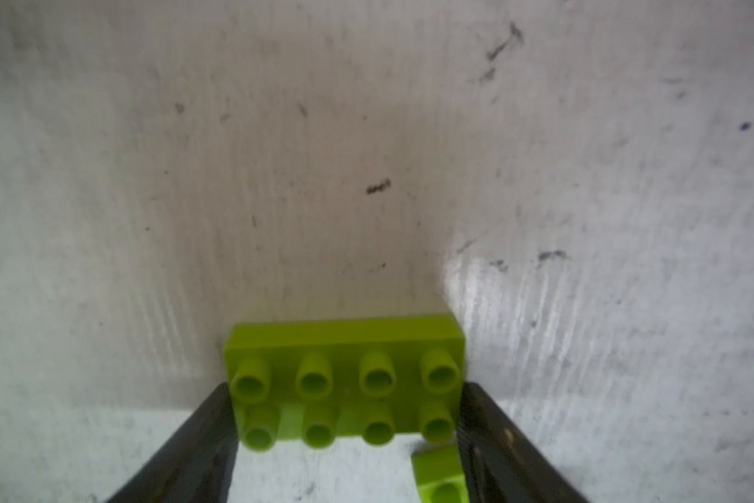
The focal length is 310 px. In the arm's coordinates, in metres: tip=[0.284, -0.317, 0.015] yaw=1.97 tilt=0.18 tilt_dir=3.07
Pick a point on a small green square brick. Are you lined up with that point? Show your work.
Small green square brick: at (439, 474)
Spot straight below the gripper: (348, 398)
Offset right in the picture ≈ 0.028 m
Offset up in the picture ≈ -0.024 m
Picture right, in the arm's axes = (cos(yaw), sin(yaw)) = (cos(1.97), sin(1.97)) = (-0.389, 0.921)
Picture up, in the arm's axes = (-sin(yaw), cos(yaw)) = (-0.921, -0.389)
Move = offset right × picture right + offset up × picture up = 0.028 × (-0.389, 0.921) + (-0.024) × (-0.921, -0.389) = (0.011, 0.035) m
Target = tip + move = (0.284, -0.317) + (0.011, 0.035) = (0.295, -0.282) m
Length of the move = √(0.011² + 0.035²) = 0.037 m
Lined up (within 0.02 m)? 0.037 ≥ 0.02, so no
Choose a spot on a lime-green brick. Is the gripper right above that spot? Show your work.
Lime-green brick: at (330, 379)
Spot straight below the gripper: (348, 398)
Offset right in the picture ≈ -0.006 m
Offset up in the picture ≈ 0.018 m
Picture right, in the arm's axes = (cos(yaw), sin(yaw)) = (cos(1.97), sin(1.97)) = (-0.389, 0.921)
Picture up, in the arm's axes = (-sin(yaw), cos(yaw)) = (-0.921, -0.389)
Move = offset right × picture right + offset up × picture up = -0.006 × (-0.389, 0.921) + 0.018 × (-0.921, -0.389) = (-0.014, -0.013) m
Target = tip + move = (0.284, -0.317) + (-0.014, -0.013) = (0.270, -0.330) m
Length of the move = √((-0.014)² + (-0.013)²) = 0.019 m
Lined up (within 0.02 m)? 0.019 < 0.02, so yes
